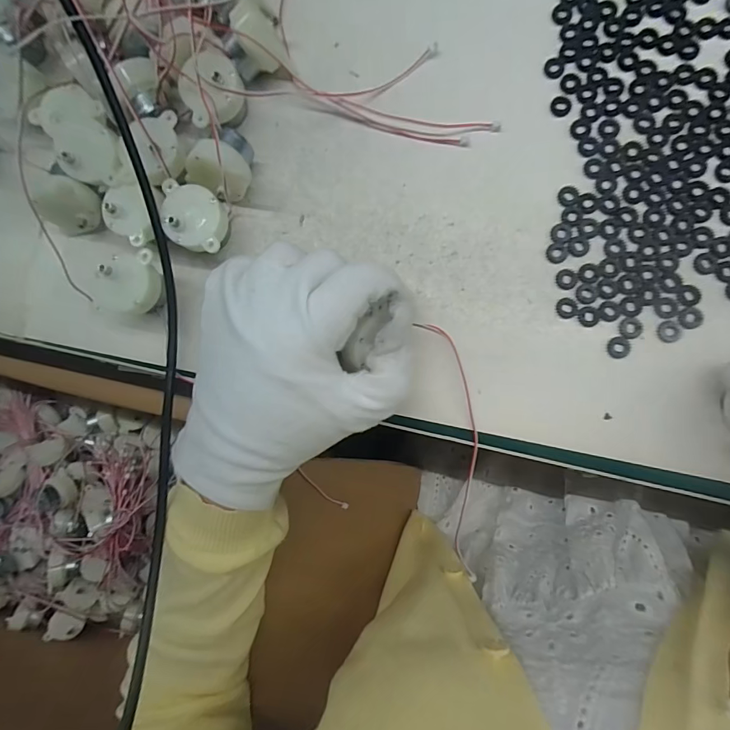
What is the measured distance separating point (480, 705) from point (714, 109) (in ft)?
0.98

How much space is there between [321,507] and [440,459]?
0.367 ft

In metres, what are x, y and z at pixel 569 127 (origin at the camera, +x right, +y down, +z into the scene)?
(0.106, -0.123, 0.220)

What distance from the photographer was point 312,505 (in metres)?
0.32

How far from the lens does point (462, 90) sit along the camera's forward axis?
231mm

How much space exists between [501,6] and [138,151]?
20.7cm

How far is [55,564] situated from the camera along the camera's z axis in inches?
15.90

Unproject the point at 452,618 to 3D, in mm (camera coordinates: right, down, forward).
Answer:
(46, 134, 224)

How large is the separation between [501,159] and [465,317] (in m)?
0.09

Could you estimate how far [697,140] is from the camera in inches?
8.29

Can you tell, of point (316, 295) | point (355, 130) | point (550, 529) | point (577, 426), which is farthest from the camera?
point (550, 529)

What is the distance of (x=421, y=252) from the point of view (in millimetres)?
229

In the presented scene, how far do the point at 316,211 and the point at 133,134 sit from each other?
9.7 centimetres

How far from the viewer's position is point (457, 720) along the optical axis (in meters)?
0.17

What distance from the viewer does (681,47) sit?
21.4 centimetres

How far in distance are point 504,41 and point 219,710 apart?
1.363 ft

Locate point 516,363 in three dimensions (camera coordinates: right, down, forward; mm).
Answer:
(78, -1, 219)

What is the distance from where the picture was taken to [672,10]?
0.21 metres

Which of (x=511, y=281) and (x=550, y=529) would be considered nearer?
(x=511, y=281)

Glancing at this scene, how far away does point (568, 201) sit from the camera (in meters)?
0.22

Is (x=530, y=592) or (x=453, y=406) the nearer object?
(x=453, y=406)

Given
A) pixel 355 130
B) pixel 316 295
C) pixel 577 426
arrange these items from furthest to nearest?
pixel 355 130 → pixel 577 426 → pixel 316 295

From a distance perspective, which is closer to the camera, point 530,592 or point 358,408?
point 358,408
